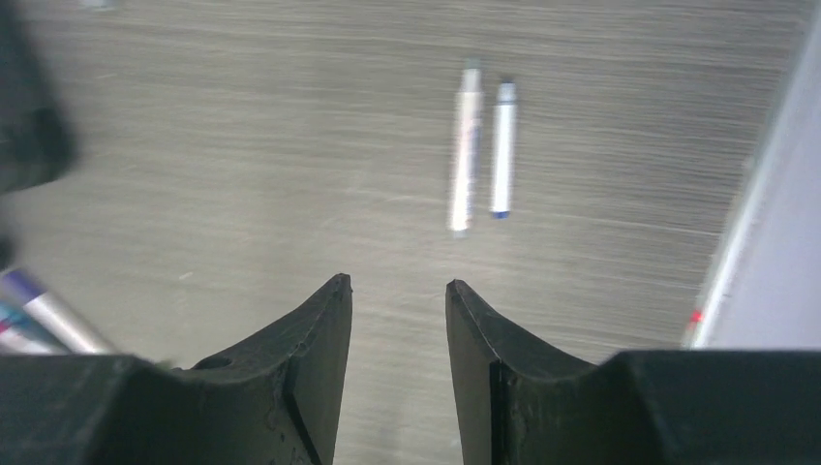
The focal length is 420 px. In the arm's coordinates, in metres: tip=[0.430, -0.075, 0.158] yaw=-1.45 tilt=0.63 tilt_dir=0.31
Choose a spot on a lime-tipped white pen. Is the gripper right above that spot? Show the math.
Lime-tipped white pen: at (469, 97)
Where the gripper would land: (429, 212)
Gap right in the picture: about 0.024 m
Gap up in the picture: about 0.074 m
Picture right, in the arm's axes = (cos(yaw), sin(yaw)) = (cos(-1.45), sin(-1.45)) = (0.121, -0.993)
Picture up, in the arm's axes = (-sin(yaw), cos(yaw)) = (0.993, 0.121)
Move = gap right * picture right + gap up * picture up = 0.024 * (0.121, -0.993) + 0.074 * (0.993, 0.121) = (0.076, -0.015) m
New position = tip + move = (0.430, -0.075) + (0.076, -0.015) = (0.506, -0.090) m
Distance to move = sqrt(0.076^2 + (-0.015)^2) = 0.077 m
Lined up (within 0.02 m)? 0.077 >= 0.02, so no
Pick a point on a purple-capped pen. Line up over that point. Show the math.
Purple-capped pen: at (46, 309)
Where the gripper would land: (429, 212)
Gap right in the picture: about -0.324 m
Gap up in the picture: about -0.094 m
Picture right, in the arm's axes = (cos(yaw), sin(yaw)) = (cos(-1.45), sin(-1.45)) = (0.121, -0.993)
Picture up, in the arm's axes = (-sin(yaw), cos(yaw)) = (0.993, 0.121)
Move = gap right * picture right + gap up * picture up = -0.324 * (0.121, -0.993) + (-0.094) * (0.993, 0.121) = (-0.133, 0.310) m
New position = tip + move = (0.430, -0.075) + (-0.133, 0.310) = (0.297, 0.235) m
Distance to move = sqrt((-0.133)^2 + 0.310^2) = 0.337 m
Lined up before moving (within 0.02 m)? 0.337 >= 0.02, so no
